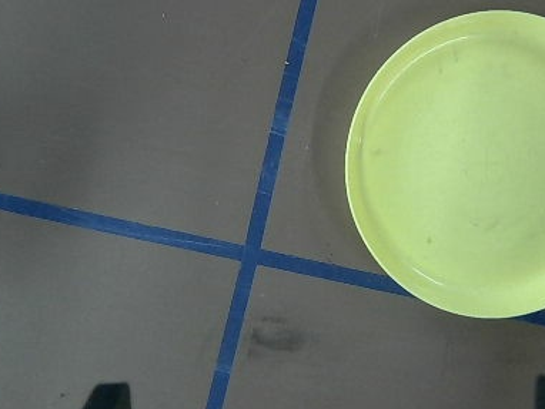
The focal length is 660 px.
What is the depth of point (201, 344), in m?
0.406
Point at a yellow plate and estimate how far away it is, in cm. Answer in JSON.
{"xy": [495, 151], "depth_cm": 40.7}
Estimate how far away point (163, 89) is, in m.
0.395
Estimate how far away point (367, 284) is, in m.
0.410
